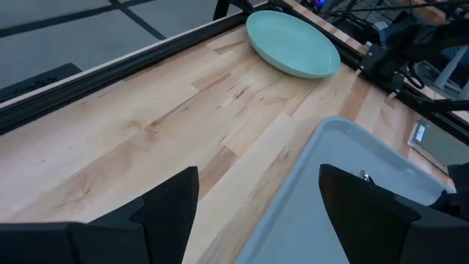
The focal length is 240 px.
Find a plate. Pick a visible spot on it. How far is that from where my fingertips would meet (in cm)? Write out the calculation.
Where the fingertips would meet: at (258, 176), depth ≈ 11.0 cm
Plate: at (293, 42), depth ≈ 63.5 cm
Forward = object depth − fingertip depth = 63.5 − 11.0 = 52.5 cm
Right of the fingertips ≈ 14.2 cm
Down from the fingertips ≈ -26.5 cm
Total distance = √(forward² + right² + down²) = √(52.5² + 14.2² + (-26.5)²) = 60.5 cm
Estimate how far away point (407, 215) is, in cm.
6.1
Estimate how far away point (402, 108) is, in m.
0.619
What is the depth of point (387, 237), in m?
0.065
